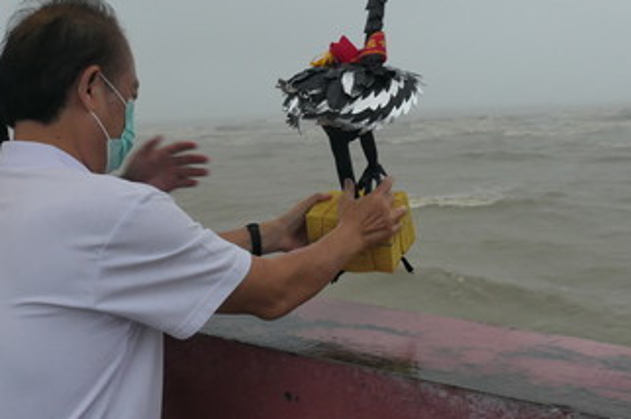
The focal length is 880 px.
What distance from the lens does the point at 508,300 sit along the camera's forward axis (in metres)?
8.17

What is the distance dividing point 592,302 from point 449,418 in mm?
6917

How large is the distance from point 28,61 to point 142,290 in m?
0.49

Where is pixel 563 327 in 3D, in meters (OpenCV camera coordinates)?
(1.99, 0.94, 7.30)

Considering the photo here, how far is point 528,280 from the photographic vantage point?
8960mm

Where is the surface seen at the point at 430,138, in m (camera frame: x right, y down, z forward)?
(4.19, -2.64, 32.49)

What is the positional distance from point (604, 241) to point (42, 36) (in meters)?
10.8

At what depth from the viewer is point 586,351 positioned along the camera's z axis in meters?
1.93

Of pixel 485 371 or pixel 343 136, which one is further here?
pixel 343 136

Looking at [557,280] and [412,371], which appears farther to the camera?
[557,280]

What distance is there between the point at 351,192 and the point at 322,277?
16.1 inches

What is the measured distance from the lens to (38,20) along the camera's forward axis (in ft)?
5.31

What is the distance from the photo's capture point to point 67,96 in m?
1.63

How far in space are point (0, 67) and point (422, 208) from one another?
12.9 metres

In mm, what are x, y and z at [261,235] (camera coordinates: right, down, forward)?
(-137, 66, 2223)

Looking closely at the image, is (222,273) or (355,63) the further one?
(355,63)

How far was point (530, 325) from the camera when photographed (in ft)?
24.6

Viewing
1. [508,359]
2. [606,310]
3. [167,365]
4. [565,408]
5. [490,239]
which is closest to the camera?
[565,408]

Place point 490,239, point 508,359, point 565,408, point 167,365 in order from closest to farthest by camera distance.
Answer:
point 565,408 → point 508,359 → point 167,365 → point 490,239

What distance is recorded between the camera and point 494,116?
55.7 meters

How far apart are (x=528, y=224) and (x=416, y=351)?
10.9 m

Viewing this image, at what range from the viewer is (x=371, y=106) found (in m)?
2.03

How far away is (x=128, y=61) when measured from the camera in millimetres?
1708
